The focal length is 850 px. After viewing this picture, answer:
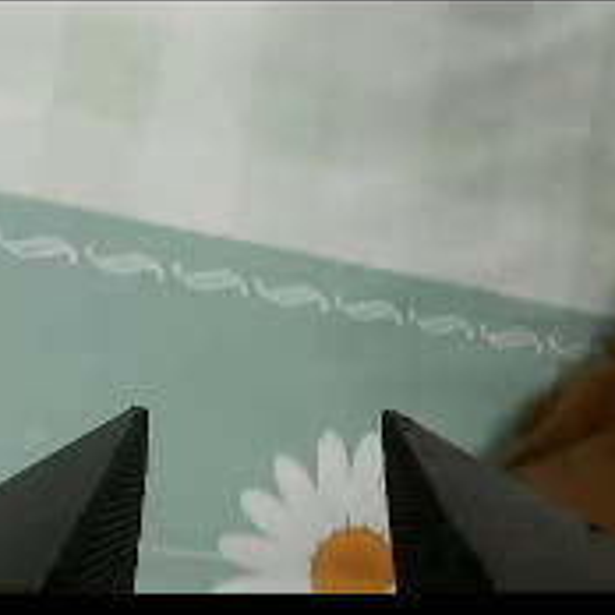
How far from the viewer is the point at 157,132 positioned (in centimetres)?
34.2

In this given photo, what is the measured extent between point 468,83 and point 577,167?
6.5 cm

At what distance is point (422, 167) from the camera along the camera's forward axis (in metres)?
0.373

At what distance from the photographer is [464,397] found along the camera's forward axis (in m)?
0.377

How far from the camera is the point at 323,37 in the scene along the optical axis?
362 millimetres

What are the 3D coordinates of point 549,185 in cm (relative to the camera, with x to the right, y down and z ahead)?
(11.0, -5.6, 39.0)

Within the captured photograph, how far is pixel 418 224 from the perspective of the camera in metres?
0.372

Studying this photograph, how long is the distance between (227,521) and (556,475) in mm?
147

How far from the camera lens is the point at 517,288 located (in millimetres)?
385

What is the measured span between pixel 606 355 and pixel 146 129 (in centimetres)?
23.1

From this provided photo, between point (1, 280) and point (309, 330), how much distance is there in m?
0.125

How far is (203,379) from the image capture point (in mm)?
345

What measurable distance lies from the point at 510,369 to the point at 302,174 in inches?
5.03

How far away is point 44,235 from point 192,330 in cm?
6.9

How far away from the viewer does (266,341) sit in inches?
13.87

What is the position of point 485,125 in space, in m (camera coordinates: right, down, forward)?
(0.080, -0.081, 0.382)

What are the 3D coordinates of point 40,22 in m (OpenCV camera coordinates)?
(-0.104, -0.111, 0.329)

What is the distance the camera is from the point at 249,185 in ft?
1.154
